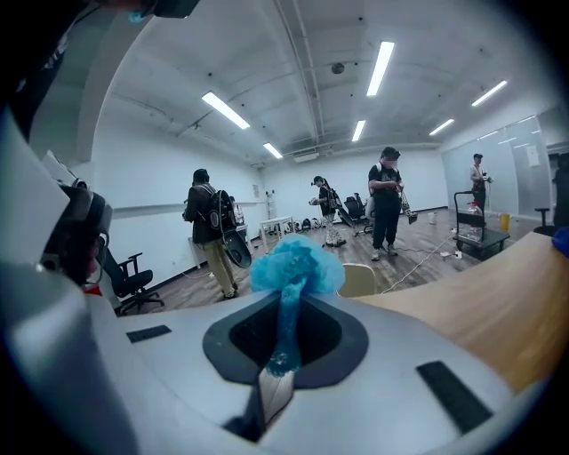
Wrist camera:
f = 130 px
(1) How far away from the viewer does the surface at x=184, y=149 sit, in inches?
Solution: 97.9 in from the camera.
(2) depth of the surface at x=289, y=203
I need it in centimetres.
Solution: Its depth is about 589.3 cm.
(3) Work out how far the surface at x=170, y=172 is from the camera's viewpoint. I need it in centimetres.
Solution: I'd estimate 220.5 cm.
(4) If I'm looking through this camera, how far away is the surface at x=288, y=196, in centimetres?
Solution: Looks like 586.5 cm.
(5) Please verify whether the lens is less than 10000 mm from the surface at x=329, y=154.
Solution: yep
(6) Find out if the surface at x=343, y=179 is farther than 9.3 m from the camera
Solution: nope
